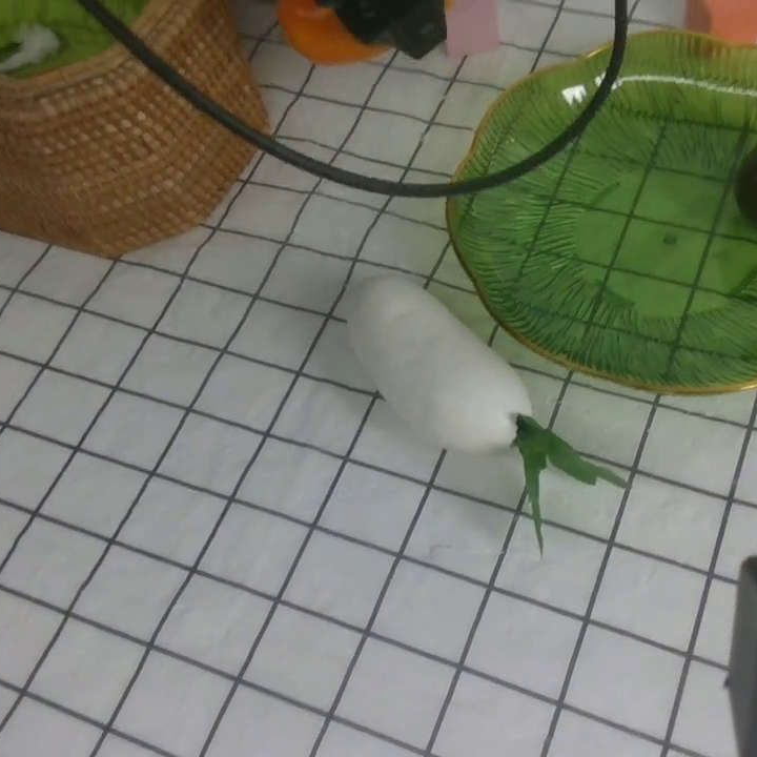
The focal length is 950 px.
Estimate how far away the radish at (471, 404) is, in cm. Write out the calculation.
Real size: about 5.3 cm
Opposite edges: (435, 443), (509, 364)
Size in pixels = sqrt((509 - 435)^2 + (443 - 364)^2) = 108 px
Distance from the camera = focal length * real size / size in pixels = 950 * 5.3 / 108 = 46.6 cm
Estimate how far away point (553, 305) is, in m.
0.531
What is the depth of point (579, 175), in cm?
57.6
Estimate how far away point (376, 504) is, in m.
0.481
